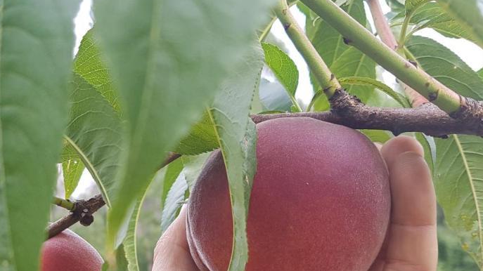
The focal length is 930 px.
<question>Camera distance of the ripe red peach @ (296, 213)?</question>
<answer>Depth: 33.0 centimeters.</answer>
